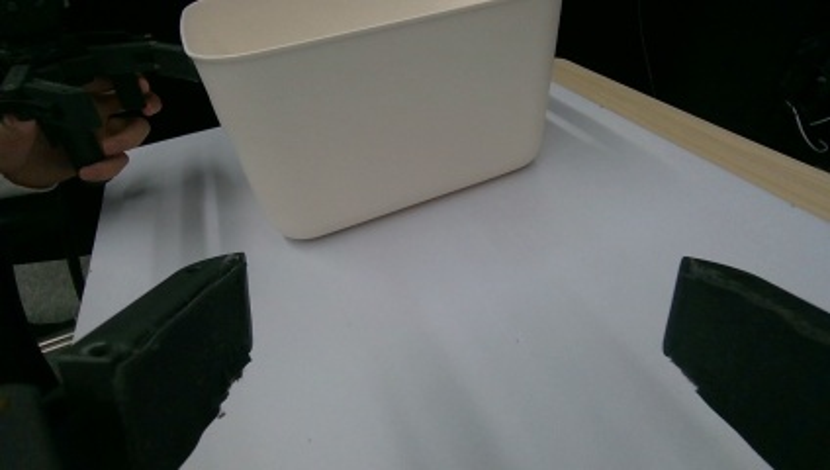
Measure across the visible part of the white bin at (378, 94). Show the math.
True span ≈ 24.0 cm
Opposite edges: (220, 119), (543, 119)
Span in pixels = 543 - 220 = 323 px
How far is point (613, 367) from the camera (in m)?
0.228
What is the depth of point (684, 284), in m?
0.078
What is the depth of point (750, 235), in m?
0.288
